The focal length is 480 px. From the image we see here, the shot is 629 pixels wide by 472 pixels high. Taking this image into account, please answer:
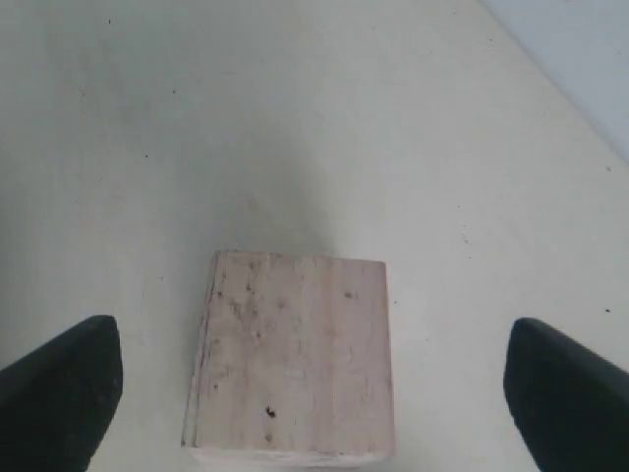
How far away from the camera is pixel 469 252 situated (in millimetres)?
243

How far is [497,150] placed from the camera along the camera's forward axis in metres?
0.28

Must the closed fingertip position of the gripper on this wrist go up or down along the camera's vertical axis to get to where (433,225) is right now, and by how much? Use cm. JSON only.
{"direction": "up", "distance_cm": 2.9}

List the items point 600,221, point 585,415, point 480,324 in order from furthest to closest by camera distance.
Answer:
point 600,221, point 480,324, point 585,415

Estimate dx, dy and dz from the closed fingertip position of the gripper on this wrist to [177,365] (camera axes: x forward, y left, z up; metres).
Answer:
(0.080, 0.057, -0.027)

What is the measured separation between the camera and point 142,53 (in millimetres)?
285

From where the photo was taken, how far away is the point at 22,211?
0.742 feet

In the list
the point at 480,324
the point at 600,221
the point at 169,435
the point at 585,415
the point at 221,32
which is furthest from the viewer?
the point at 221,32

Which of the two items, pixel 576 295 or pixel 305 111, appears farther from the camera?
pixel 305 111

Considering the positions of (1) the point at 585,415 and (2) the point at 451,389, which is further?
(2) the point at 451,389

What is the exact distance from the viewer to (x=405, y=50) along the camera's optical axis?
313 millimetres

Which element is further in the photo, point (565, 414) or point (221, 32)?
point (221, 32)

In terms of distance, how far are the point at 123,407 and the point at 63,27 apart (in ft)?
0.73

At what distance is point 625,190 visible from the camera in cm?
27.1

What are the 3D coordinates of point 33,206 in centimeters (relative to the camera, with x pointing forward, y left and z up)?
(22.8, 13.0, 0.5)

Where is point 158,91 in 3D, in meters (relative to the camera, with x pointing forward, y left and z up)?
(0.272, 0.086, 0.070)

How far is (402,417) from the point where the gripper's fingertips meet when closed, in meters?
0.10

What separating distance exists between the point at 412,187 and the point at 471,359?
0.09m

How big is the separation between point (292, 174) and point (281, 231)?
0.04m

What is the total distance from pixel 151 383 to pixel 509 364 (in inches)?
5.48

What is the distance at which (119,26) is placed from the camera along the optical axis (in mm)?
294

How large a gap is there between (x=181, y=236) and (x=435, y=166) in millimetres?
141

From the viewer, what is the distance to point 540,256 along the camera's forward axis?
0.25m

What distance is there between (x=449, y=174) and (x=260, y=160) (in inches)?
4.06

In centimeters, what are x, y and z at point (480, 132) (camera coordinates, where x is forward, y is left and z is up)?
(28.3, -9.7, 4.9)

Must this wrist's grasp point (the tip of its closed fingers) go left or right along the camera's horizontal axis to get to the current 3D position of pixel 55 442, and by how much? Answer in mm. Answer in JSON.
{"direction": "left", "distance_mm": 50}

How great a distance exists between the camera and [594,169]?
10.87 inches
